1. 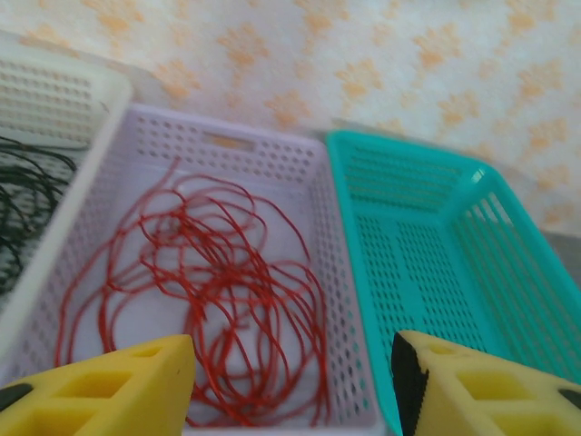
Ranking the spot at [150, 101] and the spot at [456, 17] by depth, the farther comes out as the spot at [150, 101].
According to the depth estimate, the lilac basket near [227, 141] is 443 mm from the camera.
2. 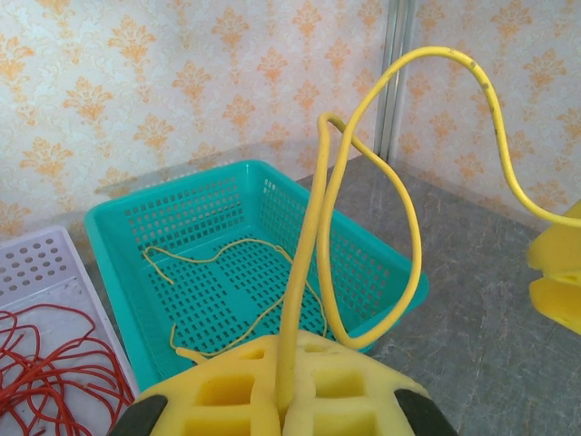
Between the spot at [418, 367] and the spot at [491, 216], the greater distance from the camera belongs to the spot at [491, 216].
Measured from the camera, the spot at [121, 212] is 474 mm away.
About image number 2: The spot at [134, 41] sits 459 mm from the camera.
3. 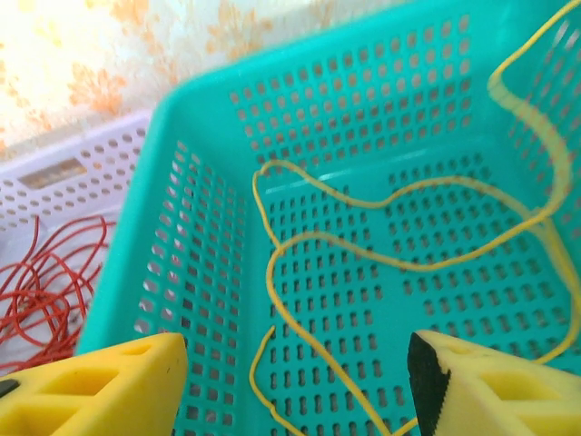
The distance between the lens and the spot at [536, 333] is 185 mm.
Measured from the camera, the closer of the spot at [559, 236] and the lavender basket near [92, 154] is the spot at [559, 236].
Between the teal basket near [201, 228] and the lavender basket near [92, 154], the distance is 166 mm.
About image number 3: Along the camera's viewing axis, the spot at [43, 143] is 367 mm out.
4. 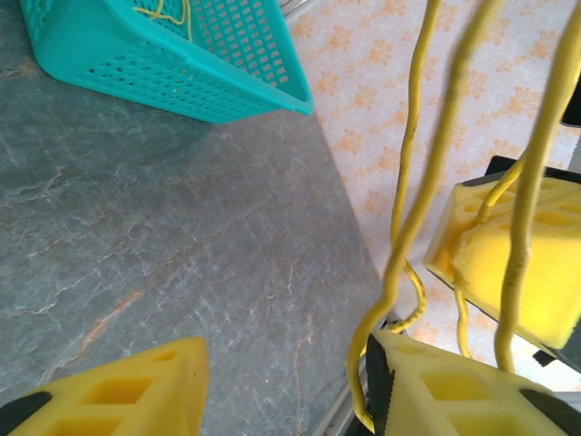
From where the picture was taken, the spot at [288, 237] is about 458 mm away.
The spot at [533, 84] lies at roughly 611 mm from the camera.
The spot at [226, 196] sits 376 mm from the camera.
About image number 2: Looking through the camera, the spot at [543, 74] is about 533 mm away.
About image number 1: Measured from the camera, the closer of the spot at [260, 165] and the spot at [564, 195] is the spot at [260, 165].
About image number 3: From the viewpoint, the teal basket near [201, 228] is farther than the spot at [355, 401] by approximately 39 mm.
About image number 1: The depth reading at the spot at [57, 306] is 276 mm.
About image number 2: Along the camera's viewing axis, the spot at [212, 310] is 442 mm out.
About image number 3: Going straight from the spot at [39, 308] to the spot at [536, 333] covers 368 mm.
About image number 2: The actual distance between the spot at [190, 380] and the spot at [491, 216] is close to 644 mm.
